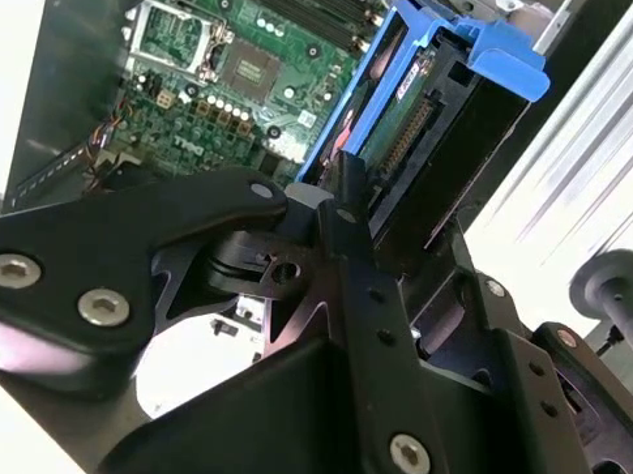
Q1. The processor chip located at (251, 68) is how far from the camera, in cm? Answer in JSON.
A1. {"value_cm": 41.2}

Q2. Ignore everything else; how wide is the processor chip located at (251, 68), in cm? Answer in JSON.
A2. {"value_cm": 4.2}

